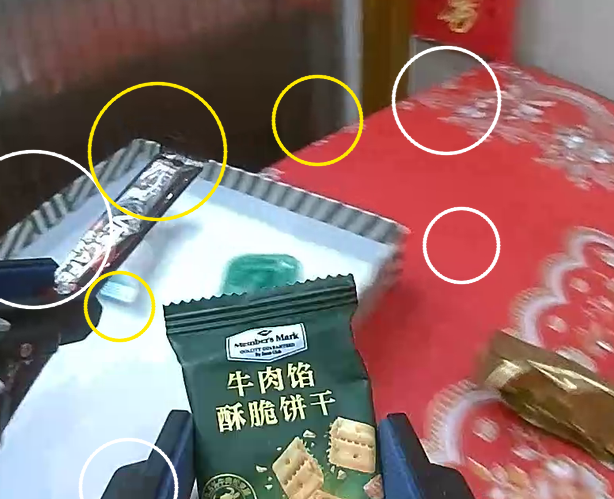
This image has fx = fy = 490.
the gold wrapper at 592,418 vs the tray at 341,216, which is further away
The tray
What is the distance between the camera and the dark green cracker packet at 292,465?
Approximately 107 millimetres
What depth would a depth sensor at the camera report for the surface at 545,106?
Approximately 491 millimetres
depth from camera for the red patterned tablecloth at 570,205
Approximately 352 millimetres
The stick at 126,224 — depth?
Approximately 177 millimetres
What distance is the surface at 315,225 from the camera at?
Approximately 302 millimetres
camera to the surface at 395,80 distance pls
Approximately 746 millimetres
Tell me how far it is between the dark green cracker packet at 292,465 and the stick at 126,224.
Approximately 113 millimetres
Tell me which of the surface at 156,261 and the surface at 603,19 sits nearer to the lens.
The surface at 156,261
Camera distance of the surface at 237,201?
Approximately 330 millimetres
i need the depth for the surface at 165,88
Approximately 524 millimetres
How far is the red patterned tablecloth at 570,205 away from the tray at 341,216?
Approximately 202 millimetres
